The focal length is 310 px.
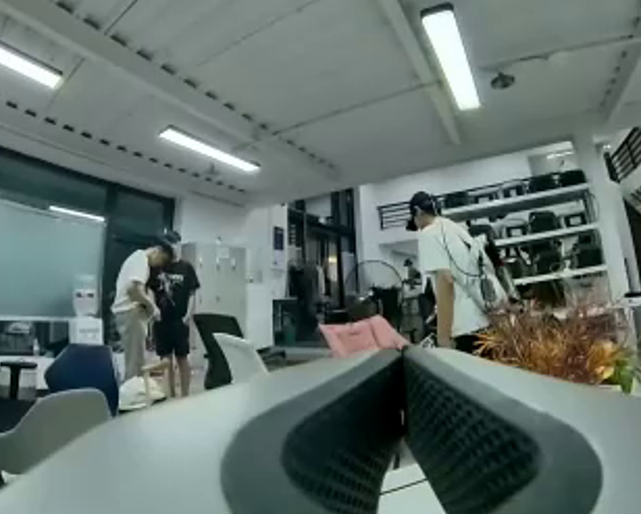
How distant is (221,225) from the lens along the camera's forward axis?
476.3 centimetres

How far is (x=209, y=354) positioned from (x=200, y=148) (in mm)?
1910

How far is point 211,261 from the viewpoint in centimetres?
446.1

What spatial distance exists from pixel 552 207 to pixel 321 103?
2.78 metres

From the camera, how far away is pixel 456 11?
1.59m

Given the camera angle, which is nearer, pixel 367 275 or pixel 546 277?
pixel 546 277

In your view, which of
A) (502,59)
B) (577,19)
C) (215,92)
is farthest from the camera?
(215,92)

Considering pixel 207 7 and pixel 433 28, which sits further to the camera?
pixel 207 7

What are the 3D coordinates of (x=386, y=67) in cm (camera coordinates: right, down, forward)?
(49.5, -157.0, 227.4)

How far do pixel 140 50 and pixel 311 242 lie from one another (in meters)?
3.39

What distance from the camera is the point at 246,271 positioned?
495.4 centimetres

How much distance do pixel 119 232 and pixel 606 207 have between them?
6040 mm

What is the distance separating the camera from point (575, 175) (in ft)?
8.48

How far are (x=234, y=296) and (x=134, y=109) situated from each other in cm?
278.6

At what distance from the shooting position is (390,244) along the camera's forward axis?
4613 mm

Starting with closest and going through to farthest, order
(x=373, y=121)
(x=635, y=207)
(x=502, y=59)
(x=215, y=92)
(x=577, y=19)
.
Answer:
(x=577, y=19) < (x=502, y=59) < (x=215, y=92) < (x=373, y=121) < (x=635, y=207)

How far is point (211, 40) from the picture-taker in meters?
1.99

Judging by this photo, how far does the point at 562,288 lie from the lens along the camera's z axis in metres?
2.64

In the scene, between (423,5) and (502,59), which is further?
(502,59)

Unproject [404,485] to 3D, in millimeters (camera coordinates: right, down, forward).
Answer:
(104, 339, 413)

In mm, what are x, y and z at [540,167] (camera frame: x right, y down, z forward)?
(3394, -1322, 3994)

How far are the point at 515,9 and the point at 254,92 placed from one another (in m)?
2.27

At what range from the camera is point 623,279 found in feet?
7.82
